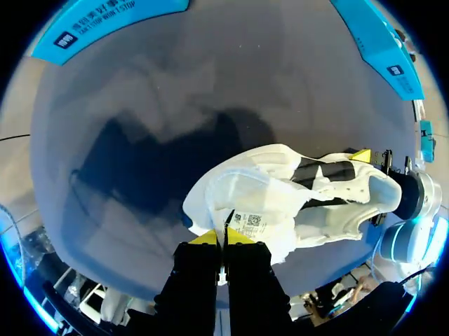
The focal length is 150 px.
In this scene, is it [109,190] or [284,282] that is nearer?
[109,190]

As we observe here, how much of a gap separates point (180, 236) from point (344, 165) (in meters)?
0.275

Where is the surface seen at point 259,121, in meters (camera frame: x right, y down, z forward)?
(0.047, -0.064, 0.177)

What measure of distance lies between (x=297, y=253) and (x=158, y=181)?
270mm

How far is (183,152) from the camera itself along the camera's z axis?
0.589 ft

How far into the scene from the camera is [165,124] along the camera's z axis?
171mm

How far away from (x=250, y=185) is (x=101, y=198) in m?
0.237

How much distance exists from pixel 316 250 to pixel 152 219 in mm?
312

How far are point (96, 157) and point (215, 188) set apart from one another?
0.204 m

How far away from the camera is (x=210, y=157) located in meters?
0.182

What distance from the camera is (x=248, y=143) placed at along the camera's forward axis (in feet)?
0.595

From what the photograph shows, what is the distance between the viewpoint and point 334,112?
178 mm

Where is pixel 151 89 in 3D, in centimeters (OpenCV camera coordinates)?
(-9.7, -11.1, 16.0)

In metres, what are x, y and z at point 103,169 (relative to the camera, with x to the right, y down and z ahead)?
(-0.187, -0.003, 0.176)

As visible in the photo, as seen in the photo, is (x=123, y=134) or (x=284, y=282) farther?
(x=284, y=282)

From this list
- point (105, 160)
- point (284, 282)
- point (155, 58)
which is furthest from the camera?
point (284, 282)

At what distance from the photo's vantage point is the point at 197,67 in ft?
0.520

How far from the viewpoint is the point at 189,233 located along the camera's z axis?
0.201 metres

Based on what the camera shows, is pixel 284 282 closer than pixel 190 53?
No

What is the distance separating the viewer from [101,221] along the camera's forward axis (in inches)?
7.55

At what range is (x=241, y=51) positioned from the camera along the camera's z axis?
156 millimetres

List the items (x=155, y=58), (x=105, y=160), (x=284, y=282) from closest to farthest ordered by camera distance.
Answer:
(x=155, y=58), (x=105, y=160), (x=284, y=282)

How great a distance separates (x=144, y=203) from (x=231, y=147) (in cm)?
14.4
